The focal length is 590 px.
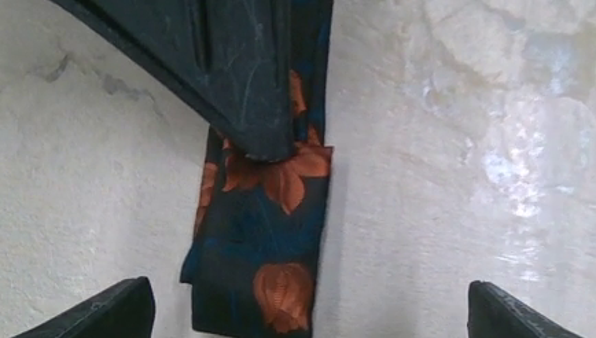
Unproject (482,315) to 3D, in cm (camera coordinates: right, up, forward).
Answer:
(4.1, -3.3, 12.9)

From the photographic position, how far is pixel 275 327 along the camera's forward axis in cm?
17.1

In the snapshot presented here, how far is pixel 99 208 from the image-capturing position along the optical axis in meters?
0.19

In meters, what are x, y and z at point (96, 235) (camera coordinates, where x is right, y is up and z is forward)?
(-0.063, -0.021, 0.191)

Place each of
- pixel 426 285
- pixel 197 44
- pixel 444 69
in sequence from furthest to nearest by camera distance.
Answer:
1. pixel 444 69
2. pixel 426 285
3. pixel 197 44

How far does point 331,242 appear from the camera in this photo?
0.19 metres

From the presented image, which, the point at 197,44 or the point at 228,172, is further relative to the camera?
the point at 228,172

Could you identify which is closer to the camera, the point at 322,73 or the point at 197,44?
the point at 197,44

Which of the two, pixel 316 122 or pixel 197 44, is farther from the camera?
pixel 316 122

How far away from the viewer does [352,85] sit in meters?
0.20

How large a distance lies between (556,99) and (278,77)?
10.0cm

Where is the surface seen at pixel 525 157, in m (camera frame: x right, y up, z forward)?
(0.077, 0.004, 0.195)

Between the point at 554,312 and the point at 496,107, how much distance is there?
0.07m

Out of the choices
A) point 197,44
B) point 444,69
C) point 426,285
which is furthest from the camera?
point 444,69

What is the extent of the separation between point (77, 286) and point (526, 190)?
0.483 feet

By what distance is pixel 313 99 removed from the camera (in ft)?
0.63

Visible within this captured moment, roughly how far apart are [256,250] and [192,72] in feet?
0.18

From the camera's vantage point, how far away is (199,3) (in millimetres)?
158

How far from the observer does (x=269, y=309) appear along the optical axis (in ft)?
0.56

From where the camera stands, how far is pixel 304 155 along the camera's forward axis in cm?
18.6

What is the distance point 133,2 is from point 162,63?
1.7 centimetres

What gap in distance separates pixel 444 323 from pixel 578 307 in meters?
0.04

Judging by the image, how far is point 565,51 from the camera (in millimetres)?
205
